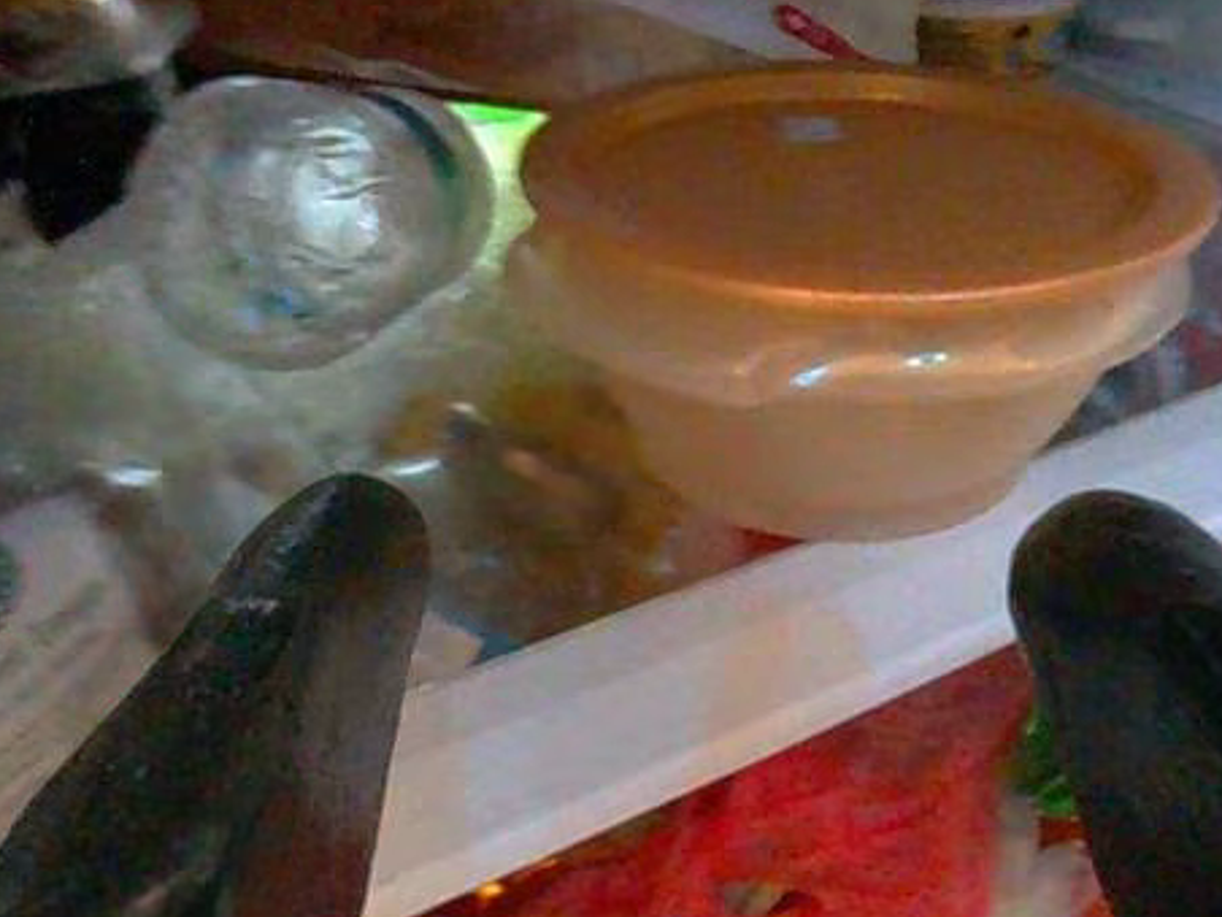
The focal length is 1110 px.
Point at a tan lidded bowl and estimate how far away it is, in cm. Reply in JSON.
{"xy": [855, 279], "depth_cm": 15.7}
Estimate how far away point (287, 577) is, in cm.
7.9
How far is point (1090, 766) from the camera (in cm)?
8.9
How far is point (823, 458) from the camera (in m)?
0.172
